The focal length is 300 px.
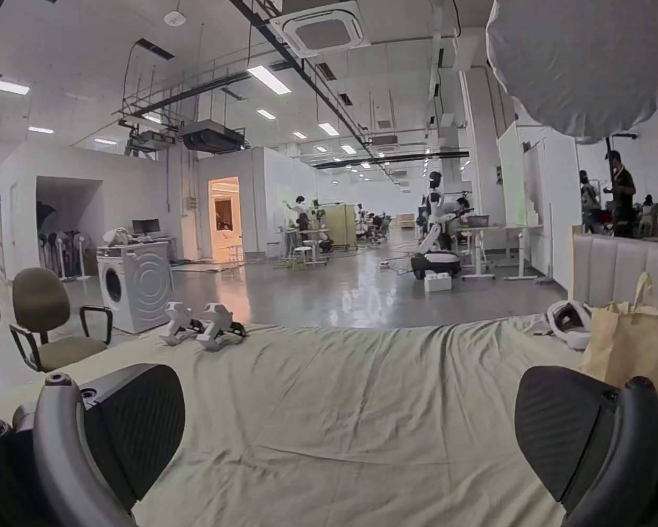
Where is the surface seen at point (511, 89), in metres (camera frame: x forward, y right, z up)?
(0.974, 0.785, 0.732)

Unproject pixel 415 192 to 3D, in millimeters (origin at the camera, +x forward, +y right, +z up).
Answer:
(7142, 2157, 1770)

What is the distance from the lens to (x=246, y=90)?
690.5 centimetres

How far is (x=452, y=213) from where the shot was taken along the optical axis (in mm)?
3979

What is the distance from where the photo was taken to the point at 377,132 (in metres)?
7.74

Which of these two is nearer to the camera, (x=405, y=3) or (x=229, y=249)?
(x=405, y=3)

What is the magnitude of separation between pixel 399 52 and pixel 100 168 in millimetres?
7781

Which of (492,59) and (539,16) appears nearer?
(539,16)

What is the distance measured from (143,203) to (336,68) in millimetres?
6187

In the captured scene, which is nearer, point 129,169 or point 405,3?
point 405,3

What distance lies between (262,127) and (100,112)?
483.7cm

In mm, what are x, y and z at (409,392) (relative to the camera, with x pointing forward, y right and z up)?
(753, 211, -354)

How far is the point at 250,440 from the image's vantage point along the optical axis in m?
0.60

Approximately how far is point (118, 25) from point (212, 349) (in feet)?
21.66

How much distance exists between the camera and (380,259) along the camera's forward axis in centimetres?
627.3

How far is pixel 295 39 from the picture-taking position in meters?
3.00

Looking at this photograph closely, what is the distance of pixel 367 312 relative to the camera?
320.4 cm

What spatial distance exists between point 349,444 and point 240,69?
7772 mm

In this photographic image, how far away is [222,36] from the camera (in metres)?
4.85

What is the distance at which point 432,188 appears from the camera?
13.499 feet

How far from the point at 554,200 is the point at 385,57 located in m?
5.61

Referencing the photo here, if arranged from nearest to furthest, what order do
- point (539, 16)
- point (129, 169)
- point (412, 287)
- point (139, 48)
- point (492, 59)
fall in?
point (539, 16), point (492, 59), point (412, 287), point (139, 48), point (129, 169)

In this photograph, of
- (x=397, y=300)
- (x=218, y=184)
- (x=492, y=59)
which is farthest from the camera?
(x=218, y=184)
